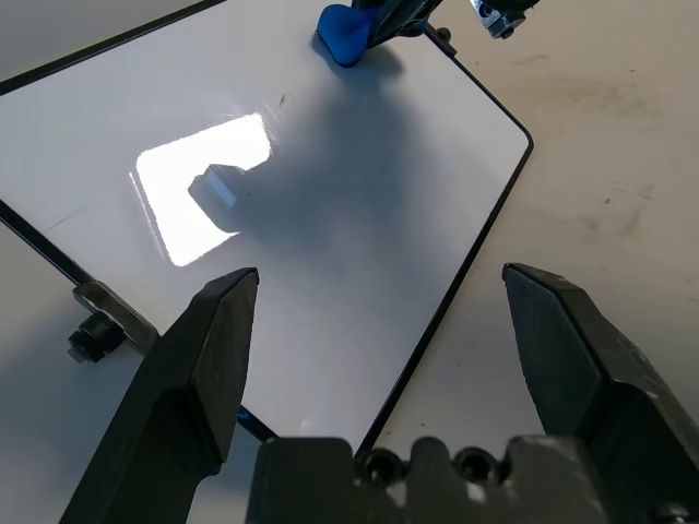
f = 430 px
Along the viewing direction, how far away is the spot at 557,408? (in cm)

approx. 8.5 cm

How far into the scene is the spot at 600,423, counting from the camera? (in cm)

approx. 7.5 cm

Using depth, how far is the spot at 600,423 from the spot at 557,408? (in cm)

approx. 1.0 cm

